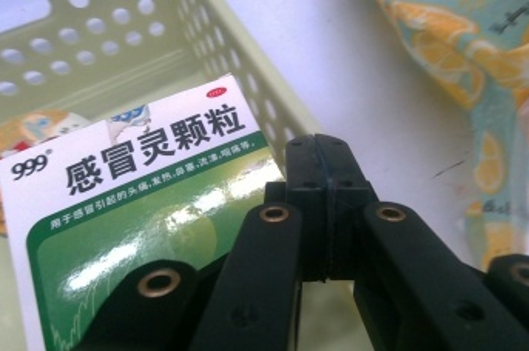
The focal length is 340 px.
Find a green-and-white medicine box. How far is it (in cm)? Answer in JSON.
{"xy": [134, 208], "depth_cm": 10.3}
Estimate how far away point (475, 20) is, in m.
0.130
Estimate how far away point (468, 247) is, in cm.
17.9
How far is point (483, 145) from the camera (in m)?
0.142
